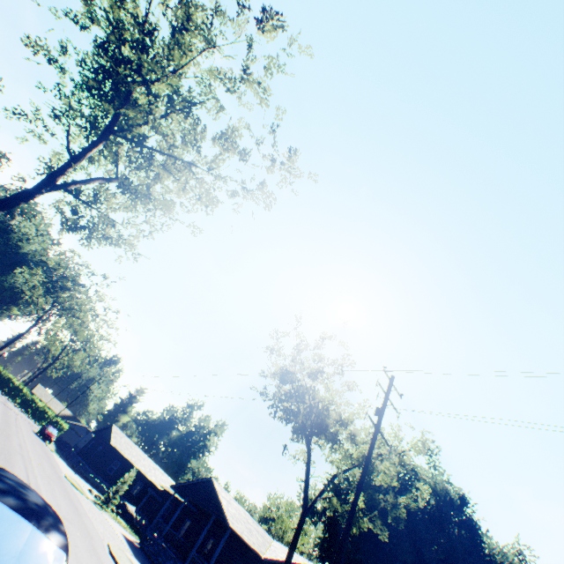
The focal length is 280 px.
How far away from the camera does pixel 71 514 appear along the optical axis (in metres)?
15.1

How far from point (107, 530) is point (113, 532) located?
1.17 meters

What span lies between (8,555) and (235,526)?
81.6 ft

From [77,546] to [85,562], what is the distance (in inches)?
49.4

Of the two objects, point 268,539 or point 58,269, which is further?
point 58,269

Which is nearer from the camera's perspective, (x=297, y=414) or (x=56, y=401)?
(x=297, y=414)

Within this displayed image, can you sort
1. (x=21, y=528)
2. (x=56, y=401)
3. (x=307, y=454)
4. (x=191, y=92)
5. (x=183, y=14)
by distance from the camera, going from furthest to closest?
(x=56, y=401) → (x=307, y=454) → (x=191, y=92) → (x=183, y=14) → (x=21, y=528)

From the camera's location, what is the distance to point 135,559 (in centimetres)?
1716

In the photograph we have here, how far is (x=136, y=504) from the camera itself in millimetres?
41344

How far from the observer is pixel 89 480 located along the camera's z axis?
3631 centimetres

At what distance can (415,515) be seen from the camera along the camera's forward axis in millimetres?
36812

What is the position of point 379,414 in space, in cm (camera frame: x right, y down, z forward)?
(443, 603, 1282)

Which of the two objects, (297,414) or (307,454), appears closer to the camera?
(297,414)

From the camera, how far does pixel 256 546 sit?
22594 mm

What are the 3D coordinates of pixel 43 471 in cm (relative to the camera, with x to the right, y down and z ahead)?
(-1652, 1310, 1955)

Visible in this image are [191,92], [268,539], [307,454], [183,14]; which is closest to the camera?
[183,14]

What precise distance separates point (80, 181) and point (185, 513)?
3597cm

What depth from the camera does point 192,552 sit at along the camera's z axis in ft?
71.4

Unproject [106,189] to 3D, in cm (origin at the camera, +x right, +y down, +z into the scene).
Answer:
(-1212, -635, 1944)

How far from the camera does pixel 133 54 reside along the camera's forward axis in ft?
41.7

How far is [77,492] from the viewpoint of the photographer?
22.6m

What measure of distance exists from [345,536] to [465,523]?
41.8m

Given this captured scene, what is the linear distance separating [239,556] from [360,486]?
22.5 m
